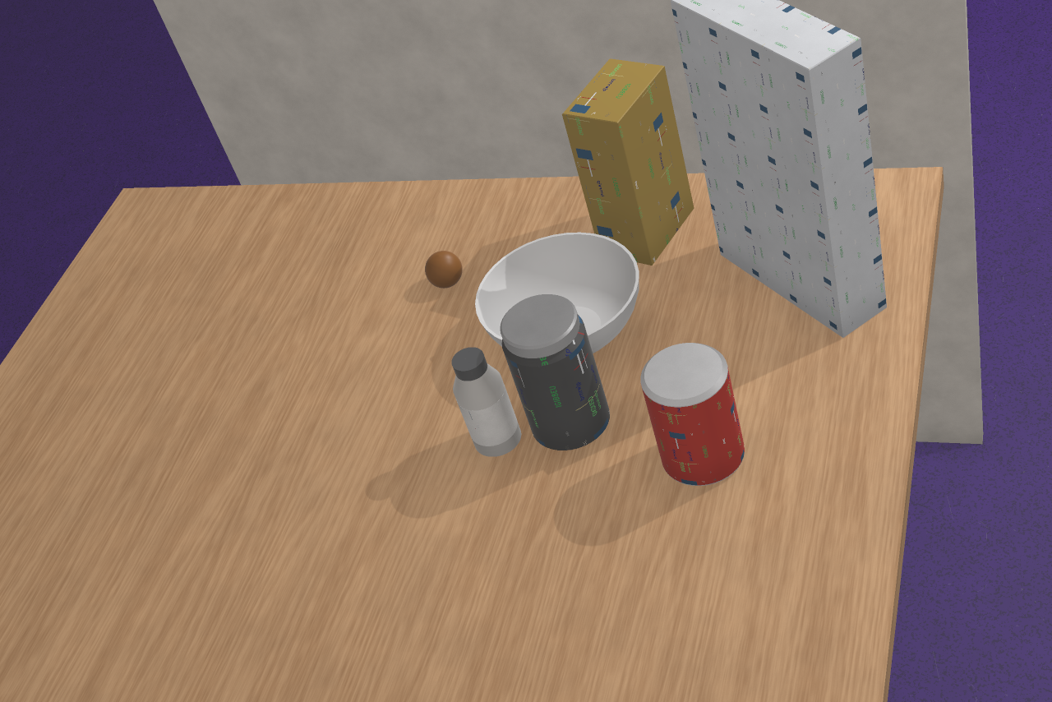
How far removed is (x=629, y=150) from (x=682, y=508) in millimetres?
362

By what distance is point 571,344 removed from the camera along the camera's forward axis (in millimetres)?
1244

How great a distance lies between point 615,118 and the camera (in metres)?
1.360

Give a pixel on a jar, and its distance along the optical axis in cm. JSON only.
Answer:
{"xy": [555, 371], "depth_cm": 124.5}

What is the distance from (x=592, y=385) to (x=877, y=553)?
28.8cm

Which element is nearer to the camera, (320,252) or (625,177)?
(625,177)

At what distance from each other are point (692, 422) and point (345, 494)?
1.160 feet

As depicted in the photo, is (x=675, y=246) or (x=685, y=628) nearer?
(x=685, y=628)

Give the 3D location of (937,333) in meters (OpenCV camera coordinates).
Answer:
(0.562, -0.024, 1.964)

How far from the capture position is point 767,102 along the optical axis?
1219 millimetres

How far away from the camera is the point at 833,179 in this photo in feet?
4.001

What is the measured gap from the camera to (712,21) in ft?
4.011

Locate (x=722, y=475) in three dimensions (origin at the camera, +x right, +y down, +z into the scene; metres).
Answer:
(0.170, 0.108, 1.243)

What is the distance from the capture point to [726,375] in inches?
46.94

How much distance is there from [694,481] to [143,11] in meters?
2.954

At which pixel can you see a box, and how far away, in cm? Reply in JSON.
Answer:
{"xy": [786, 152], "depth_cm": 123.7}

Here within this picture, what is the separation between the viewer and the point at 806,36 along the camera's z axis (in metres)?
1.171

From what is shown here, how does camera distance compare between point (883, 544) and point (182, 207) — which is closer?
point (883, 544)

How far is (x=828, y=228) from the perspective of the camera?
1.249 metres
